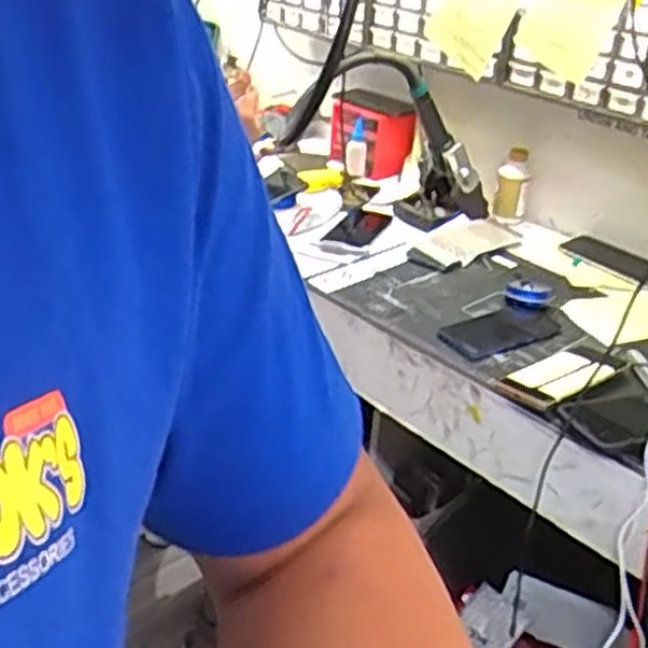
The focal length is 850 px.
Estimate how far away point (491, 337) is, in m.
1.05
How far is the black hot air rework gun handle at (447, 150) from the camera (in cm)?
124.4
